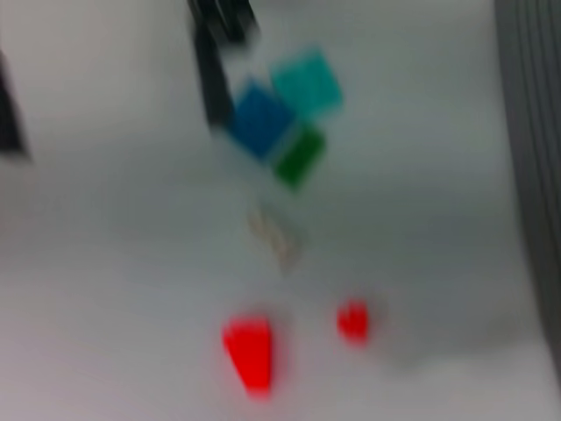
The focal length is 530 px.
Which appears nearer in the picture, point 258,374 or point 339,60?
point 258,374

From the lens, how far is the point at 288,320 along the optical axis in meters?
0.279

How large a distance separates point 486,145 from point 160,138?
185 millimetres

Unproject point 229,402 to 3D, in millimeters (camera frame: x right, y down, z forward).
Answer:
(-29, 95, 269)

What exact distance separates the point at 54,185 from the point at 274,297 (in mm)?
140

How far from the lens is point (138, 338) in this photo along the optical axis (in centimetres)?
27.9

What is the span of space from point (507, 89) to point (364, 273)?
0.414 ft

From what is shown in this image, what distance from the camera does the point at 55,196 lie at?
0.301 metres

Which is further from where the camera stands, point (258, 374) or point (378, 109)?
point (378, 109)

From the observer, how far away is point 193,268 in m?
0.288

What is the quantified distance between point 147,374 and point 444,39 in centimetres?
25.2

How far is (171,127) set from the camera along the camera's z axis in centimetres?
30.9

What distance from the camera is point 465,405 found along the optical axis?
0.870 feet

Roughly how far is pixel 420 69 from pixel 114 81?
18.1 cm

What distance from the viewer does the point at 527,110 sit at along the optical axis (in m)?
0.266

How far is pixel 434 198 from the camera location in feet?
0.964

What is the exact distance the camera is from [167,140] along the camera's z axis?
12.10 inches

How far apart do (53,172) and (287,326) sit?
159 mm

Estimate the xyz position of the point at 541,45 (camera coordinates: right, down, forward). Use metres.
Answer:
(0.119, -0.078, 0.250)

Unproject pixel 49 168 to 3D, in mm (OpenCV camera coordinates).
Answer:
(-135, -25, 305)
